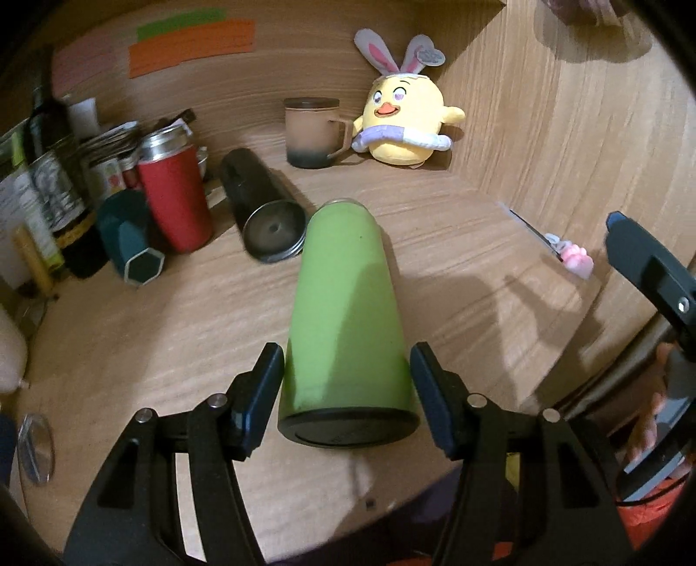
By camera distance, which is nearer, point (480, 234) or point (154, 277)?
point (154, 277)

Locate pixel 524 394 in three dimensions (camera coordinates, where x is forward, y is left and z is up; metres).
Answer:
(0.154, -0.131, -0.081)

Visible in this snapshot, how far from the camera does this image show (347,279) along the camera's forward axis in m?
0.14

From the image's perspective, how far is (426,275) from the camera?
0.793 ft

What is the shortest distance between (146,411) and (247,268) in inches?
7.28

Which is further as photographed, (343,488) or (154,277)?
(154,277)

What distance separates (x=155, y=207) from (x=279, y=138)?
29.6 centimetres

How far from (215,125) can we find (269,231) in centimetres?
28.8

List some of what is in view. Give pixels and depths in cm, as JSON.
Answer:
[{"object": "green cup", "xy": [346, 313], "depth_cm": 12.1}, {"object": "teal cup", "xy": [131, 244], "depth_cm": 18.0}, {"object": "red tumbler", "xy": [174, 196], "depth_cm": 19.8}, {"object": "pink toy", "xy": [577, 259], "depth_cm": 25.7}, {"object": "black tumbler", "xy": [261, 209], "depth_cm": 20.3}, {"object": "wooden desk", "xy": [174, 348], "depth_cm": 16.7}]

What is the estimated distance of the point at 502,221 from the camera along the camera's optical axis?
337 mm

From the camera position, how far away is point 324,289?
13.4 cm

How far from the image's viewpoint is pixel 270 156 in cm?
43.0

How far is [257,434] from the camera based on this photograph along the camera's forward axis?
2.77 inches

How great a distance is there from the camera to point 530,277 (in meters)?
0.25

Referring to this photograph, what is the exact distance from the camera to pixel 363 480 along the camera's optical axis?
0.12 metres

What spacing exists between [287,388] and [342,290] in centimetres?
5.4

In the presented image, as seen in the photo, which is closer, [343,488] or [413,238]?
[343,488]

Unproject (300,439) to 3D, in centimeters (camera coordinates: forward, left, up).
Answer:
(10.4, 2.1, -7.0)
